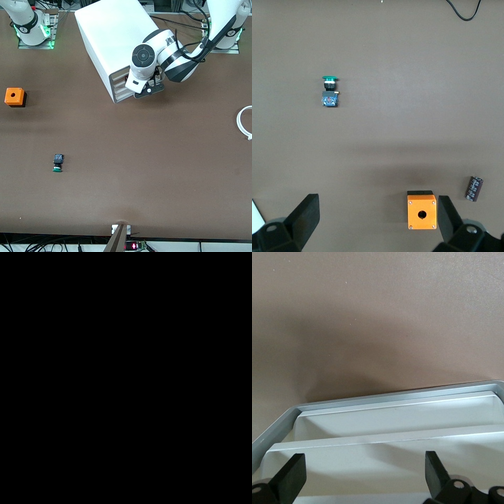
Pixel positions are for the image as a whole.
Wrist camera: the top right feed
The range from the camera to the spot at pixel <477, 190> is 518 mm.
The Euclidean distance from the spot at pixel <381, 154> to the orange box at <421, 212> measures 187 mm.
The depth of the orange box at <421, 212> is 524 mm.
